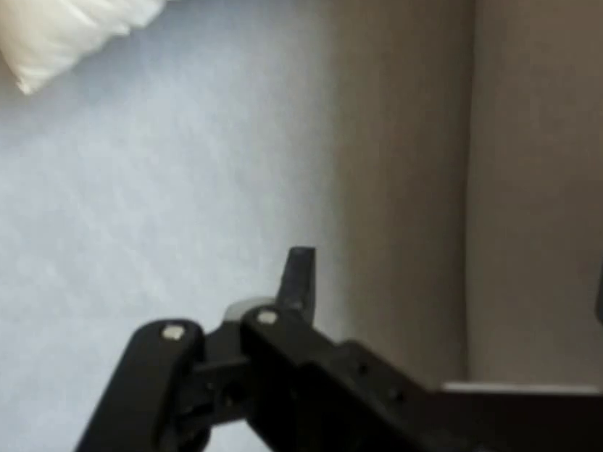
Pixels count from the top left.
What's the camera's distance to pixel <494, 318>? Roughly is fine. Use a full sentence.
From where the picture was taken, pixel <494, 318> is about 15 in away.

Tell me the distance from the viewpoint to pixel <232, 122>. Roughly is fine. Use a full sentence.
The range from the camera to pixel <232, 122> is 18 in.

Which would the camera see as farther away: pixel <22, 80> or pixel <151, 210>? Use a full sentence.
Depth comparison of pixel <22, 80> and pixel <151, 210>: the farther is pixel <151, 210>.

